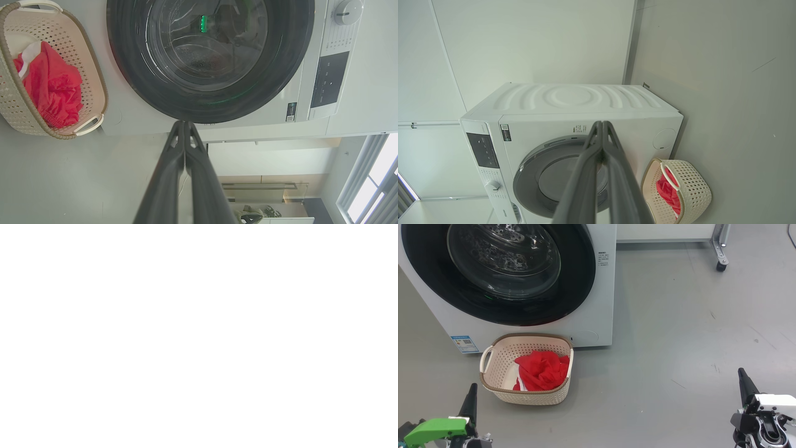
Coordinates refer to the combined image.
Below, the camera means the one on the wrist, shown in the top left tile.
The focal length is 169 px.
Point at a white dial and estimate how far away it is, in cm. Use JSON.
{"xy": [348, 10], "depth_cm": 31.8}
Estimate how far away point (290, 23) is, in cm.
34.2
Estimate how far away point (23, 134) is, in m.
0.366
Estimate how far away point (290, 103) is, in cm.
43.9
